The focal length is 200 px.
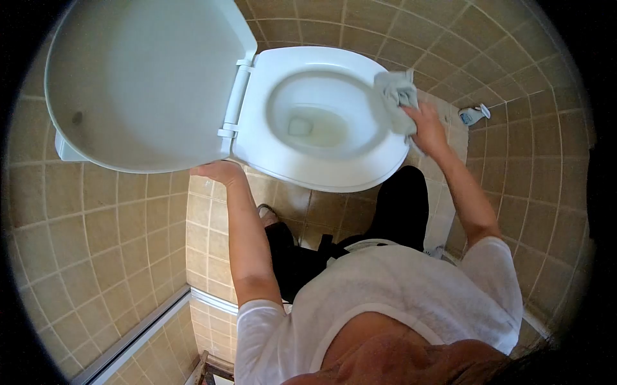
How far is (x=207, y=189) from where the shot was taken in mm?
873

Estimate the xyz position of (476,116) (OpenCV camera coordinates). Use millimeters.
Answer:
(819, -360, 593)

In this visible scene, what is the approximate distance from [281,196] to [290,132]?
11.37 inches

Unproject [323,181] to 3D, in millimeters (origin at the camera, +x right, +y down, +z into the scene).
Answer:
(51, -27, 461)

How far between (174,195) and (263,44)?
768 mm

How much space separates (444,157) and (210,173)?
1.515 feet

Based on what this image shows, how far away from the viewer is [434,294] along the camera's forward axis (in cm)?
18.0

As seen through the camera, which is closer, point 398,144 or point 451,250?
point 398,144

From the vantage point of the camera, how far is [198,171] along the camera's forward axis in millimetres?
322

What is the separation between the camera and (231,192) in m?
0.37

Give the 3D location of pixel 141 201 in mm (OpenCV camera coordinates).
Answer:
(-599, 30, 556)

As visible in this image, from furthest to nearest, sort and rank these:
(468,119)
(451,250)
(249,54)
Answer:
(451,250) → (468,119) → (249,54)

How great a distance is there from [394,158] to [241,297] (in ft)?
1.43

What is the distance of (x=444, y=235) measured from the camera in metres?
0.78

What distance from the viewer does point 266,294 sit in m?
0.32

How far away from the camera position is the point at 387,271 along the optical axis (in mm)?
265

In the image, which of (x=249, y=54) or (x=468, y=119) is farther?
(x=468, y=119)

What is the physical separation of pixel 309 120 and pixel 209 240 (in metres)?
0.73

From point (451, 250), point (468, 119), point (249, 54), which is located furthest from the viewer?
point (451, 250)

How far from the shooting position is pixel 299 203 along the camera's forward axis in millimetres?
826

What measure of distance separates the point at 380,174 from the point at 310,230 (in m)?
0.49

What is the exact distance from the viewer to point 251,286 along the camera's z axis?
0.33 m
